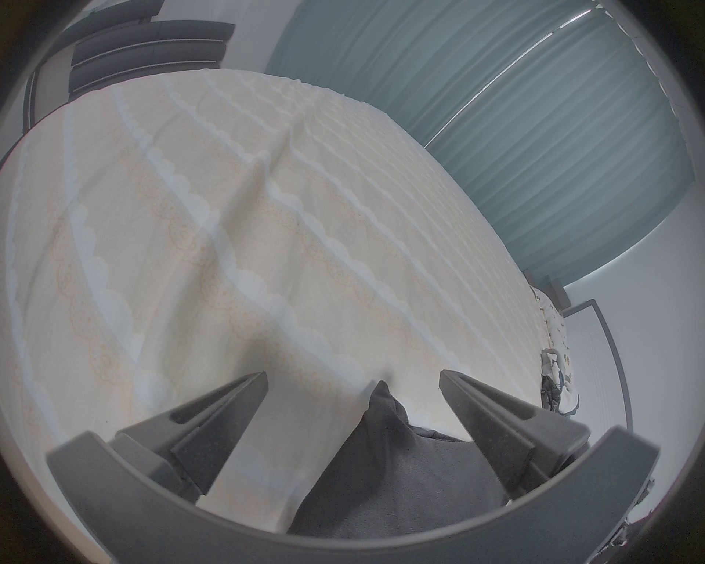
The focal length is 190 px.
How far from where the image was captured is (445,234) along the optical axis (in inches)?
13.41

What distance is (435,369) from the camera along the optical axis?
164 millimetres

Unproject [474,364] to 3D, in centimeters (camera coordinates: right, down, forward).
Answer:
(15.8, 10.6, 20.8)

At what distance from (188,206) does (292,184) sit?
95mm

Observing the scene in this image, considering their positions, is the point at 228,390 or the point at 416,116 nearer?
the point at 228,390

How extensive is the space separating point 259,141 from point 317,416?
0.792 feet

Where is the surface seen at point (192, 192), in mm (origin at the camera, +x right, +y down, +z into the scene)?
(-109, -61, 100)

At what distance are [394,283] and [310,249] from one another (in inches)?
3.45

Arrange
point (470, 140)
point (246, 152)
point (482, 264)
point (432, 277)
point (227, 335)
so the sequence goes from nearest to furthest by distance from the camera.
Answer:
1. point (227, 335)
2. point (246, 152)
3. point (432, 277)
4. point (482, 264)
5. point (470, 140)

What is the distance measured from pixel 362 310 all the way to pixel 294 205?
105 mm

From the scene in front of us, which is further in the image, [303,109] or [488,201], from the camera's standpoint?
[488,201]

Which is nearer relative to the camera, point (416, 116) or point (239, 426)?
point (239, 426)

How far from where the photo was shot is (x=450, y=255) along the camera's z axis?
30.5cm

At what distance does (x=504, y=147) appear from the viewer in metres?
0.880

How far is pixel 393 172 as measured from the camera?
0.336 m

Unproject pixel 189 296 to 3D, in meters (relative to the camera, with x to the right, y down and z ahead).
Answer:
(-0.083, 0.007, 0.079)

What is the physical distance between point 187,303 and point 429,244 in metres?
0.285

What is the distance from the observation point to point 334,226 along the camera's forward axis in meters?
0.170

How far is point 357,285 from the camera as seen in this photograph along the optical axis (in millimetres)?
155

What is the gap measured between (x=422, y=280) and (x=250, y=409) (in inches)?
7.98

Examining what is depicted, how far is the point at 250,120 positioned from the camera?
16.7 cm

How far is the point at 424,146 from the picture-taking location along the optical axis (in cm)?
112.7

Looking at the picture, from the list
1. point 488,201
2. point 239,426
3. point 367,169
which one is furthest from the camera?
point 488,201
